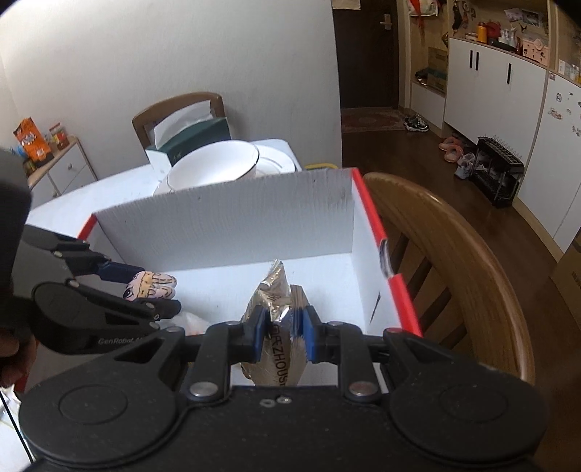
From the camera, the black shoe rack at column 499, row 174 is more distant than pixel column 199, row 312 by 106.2 centimeters.
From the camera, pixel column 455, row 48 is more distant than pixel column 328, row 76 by 33.9 centimeters.
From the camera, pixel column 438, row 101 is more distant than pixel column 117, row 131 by 84.6 centimeters.
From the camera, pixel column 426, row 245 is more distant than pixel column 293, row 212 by 6.2 centimeters.
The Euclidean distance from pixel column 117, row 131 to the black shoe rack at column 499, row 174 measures 225.2 centimeters.
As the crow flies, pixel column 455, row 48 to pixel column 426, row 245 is 217.3 centimeters.
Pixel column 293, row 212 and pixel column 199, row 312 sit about 14.0 centimeters from each other.
